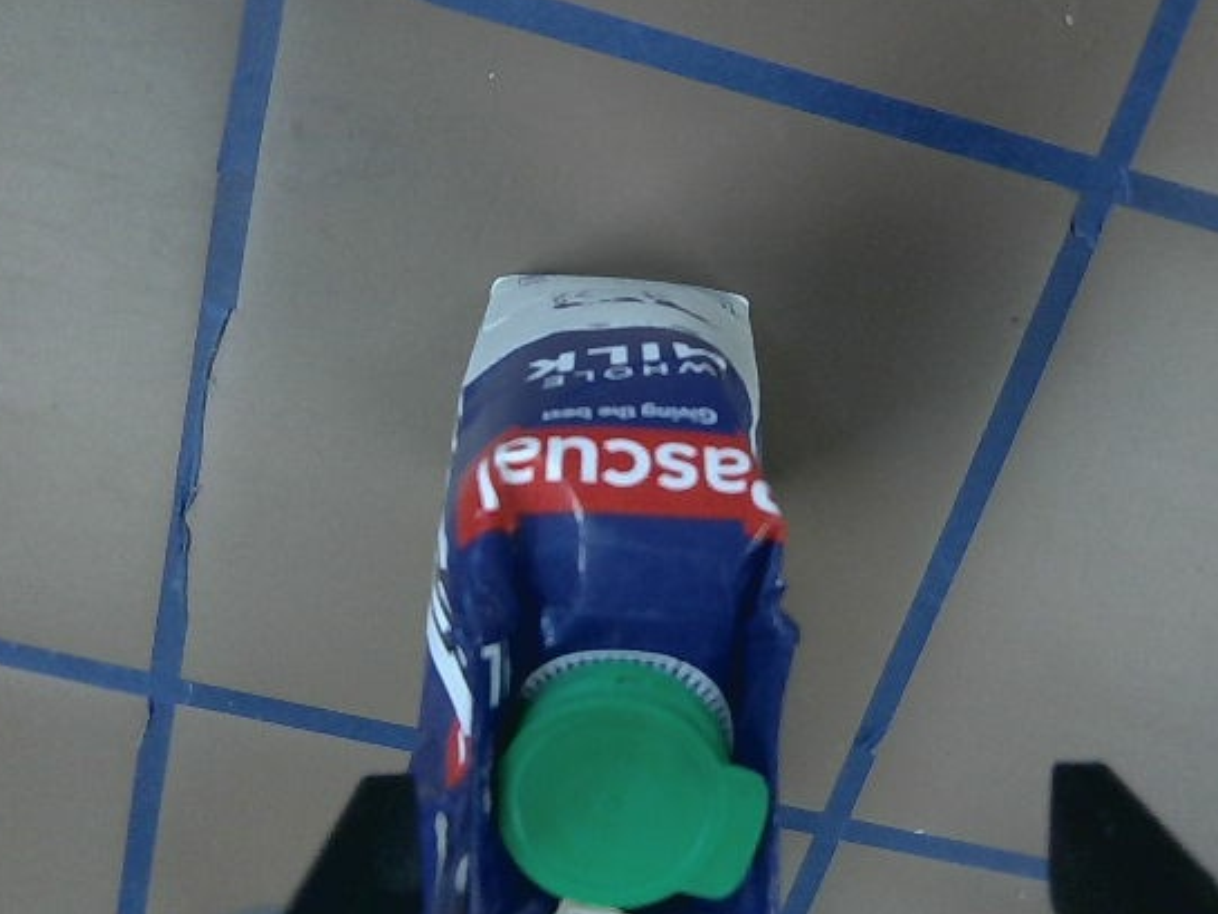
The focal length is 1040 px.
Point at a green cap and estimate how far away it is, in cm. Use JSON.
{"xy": [615, 801], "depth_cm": 13.3}
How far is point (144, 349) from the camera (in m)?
0.307
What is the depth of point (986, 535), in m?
0.335
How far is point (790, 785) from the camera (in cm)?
36.8
